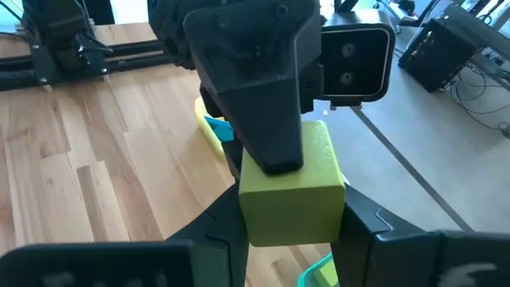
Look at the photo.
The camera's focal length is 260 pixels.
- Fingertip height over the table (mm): 353
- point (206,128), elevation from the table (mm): 36
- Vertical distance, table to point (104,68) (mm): 25
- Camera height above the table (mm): 447
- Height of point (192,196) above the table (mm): 0
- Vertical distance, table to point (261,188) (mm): 377
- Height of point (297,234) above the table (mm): 364
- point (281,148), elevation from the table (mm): 381
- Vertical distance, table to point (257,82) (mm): 384
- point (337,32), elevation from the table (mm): 374
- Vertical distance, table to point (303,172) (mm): 381
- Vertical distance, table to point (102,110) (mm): 0
